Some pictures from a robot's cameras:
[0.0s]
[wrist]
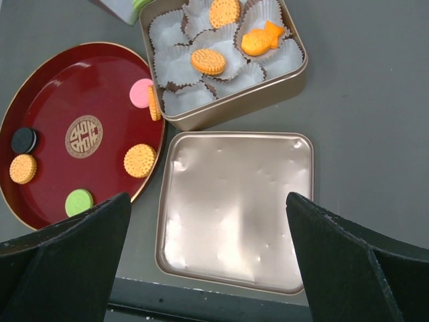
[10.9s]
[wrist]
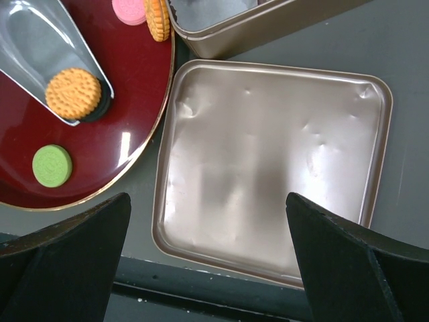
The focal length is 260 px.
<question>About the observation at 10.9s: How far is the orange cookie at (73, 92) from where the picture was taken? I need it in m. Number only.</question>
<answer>0.236</answer>
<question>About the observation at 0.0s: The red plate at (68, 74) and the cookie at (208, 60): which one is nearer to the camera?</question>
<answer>cookie</answer>
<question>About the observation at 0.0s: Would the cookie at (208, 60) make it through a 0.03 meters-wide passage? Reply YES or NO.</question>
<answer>NO</answer>
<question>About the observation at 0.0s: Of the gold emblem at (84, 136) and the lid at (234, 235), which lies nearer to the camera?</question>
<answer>lid</answer>
